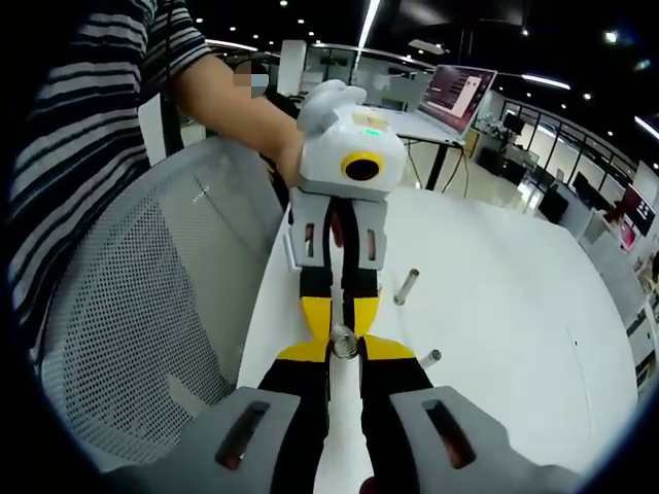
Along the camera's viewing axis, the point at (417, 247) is 36.3 cm out.
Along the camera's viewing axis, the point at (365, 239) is 17.5 cm out.
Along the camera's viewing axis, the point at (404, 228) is 40.0 cm out.
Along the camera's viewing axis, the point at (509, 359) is 20.3 cm out.
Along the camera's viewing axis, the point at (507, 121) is 291.5 cm out.
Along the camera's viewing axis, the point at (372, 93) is 420.1 cm out.
